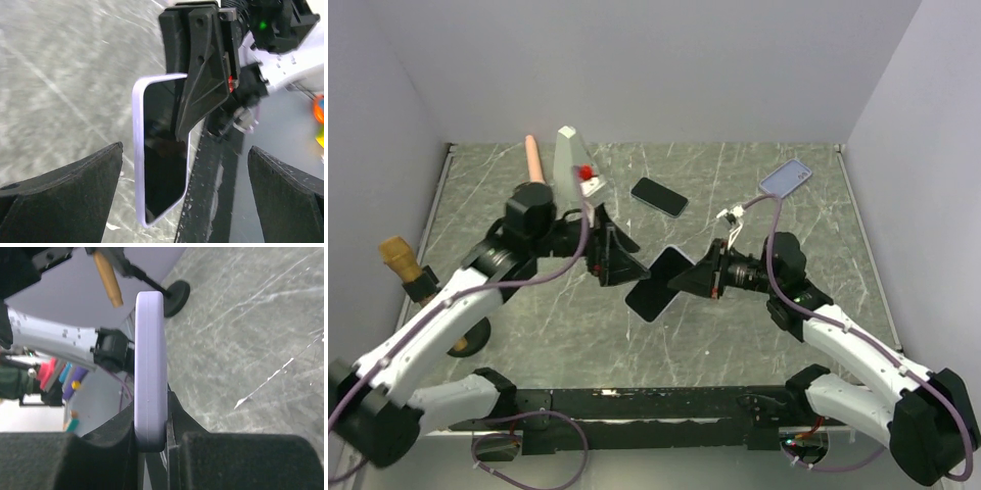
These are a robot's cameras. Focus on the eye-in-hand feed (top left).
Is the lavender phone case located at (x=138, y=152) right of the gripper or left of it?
left

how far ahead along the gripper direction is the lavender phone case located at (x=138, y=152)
16mm

